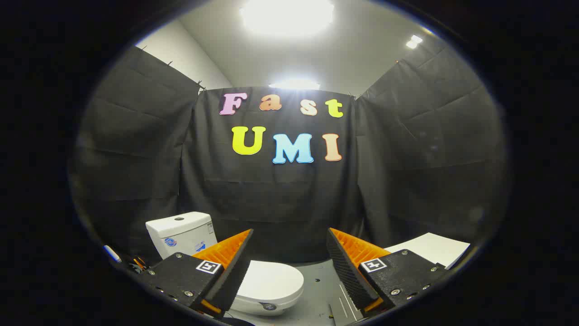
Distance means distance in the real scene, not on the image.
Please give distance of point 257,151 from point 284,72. 2338 millimetres
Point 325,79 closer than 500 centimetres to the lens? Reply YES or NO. YES
